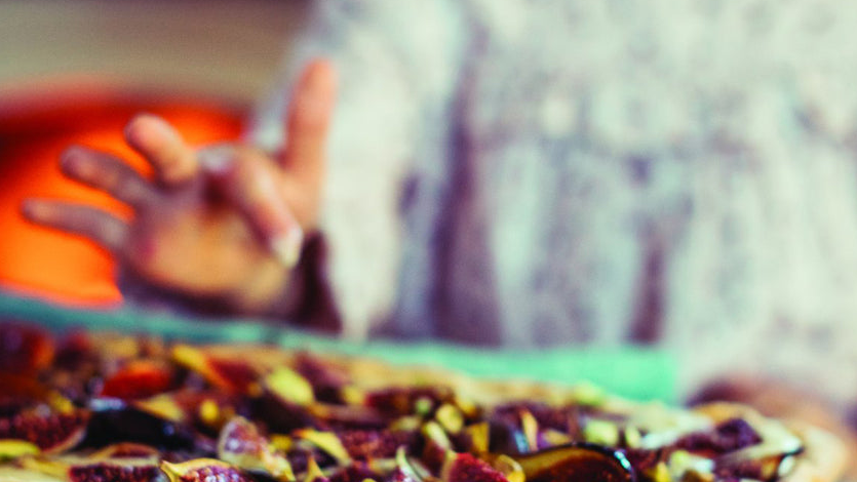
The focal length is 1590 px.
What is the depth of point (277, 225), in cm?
60.4
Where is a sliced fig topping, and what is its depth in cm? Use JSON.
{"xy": [135, 427], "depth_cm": 53.4}
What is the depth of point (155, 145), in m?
0.595
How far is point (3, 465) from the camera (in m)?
0.522
